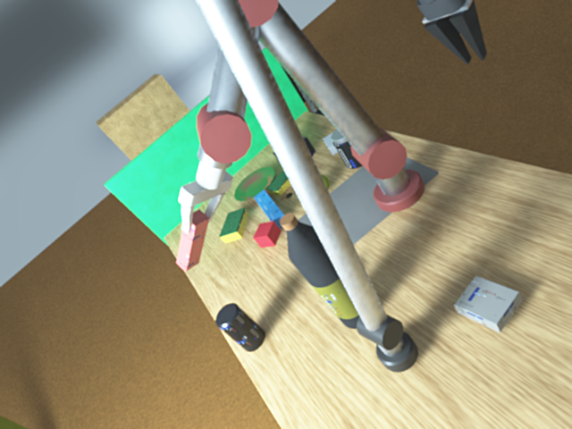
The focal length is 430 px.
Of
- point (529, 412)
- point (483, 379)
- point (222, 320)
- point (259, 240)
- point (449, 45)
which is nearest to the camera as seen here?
point (529, 412)

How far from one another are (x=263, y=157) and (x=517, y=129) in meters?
1.44

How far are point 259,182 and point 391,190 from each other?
63.4 centimetres

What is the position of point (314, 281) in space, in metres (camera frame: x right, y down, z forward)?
(0.055, 0.129, 0.837)

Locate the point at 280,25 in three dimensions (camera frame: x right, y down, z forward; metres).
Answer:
(-0.011, -0.364, 0.830)

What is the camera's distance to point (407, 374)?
31.47 inches

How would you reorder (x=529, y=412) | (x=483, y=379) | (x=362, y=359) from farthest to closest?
1. (x=362, y=359)
2. (x=483, y=379)
3. (x=529, y=412)

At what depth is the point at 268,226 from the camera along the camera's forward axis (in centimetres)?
129.6

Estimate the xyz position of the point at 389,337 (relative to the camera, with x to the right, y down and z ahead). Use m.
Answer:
(0.180, 0.214, 0.750)

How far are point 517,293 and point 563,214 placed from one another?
0.719ft

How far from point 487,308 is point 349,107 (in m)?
0.49

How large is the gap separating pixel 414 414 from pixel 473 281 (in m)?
0.27

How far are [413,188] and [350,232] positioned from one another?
0.651 feet

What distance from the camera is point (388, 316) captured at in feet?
2.51

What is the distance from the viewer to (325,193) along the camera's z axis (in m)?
0.61

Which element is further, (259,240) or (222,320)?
(259,240)

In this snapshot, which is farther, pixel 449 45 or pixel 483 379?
pixel 449 45

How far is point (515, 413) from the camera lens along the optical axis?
66.4 cm

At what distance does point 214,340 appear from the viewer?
2.41 meters

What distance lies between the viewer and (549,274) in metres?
0.79

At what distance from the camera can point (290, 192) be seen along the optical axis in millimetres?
1447

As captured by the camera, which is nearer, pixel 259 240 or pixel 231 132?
pixel 231 132

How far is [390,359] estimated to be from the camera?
798 millimetres
